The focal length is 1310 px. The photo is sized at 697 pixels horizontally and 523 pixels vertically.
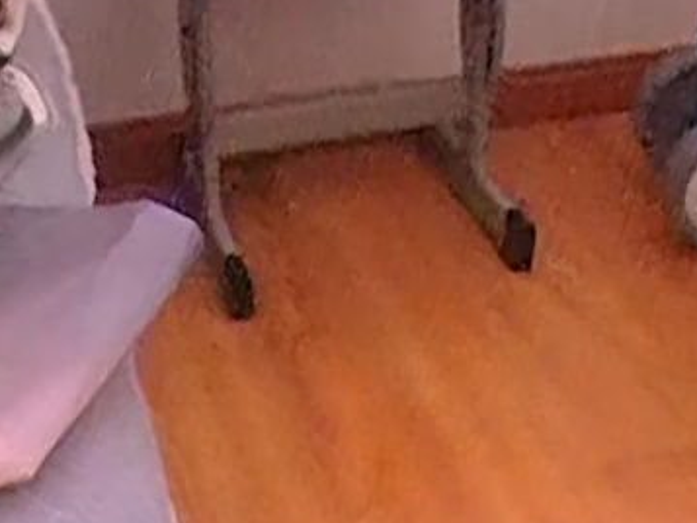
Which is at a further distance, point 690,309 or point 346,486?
point 690,309

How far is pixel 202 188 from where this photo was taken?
1483 mm

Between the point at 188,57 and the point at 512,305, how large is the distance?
0.424 meters

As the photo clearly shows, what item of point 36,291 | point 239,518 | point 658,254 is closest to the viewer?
point 36,291

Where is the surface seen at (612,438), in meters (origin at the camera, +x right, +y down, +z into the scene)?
(0.235, 0.157, 1.167)

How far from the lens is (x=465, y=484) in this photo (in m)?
1.113

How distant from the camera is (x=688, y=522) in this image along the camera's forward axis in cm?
111.2

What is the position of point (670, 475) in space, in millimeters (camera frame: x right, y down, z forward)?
(284, 188, 1154)

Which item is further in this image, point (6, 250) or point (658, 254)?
point (658, 254)

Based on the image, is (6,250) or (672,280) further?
(672,280)

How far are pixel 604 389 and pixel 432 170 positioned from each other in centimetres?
32.5

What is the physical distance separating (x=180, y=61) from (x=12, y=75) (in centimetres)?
54.3

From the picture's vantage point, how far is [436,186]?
1409 millimetres

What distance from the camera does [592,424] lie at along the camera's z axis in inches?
46.40

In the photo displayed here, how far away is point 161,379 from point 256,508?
0.192 meters

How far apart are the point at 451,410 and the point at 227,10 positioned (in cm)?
47.7

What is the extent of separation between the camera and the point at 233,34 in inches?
53.47

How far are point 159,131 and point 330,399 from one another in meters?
0.428

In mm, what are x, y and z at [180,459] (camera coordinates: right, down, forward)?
(-143, 168, 1107)

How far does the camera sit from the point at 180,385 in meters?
1.204

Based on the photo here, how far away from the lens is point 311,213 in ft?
4.784

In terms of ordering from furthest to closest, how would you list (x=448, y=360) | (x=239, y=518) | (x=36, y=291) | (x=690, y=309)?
1. (x=690, y=309)
2. (x=448, y=360)
3. (x=239, y=518)
4. (x=36, y=291)

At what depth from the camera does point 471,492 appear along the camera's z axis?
3.634 ft
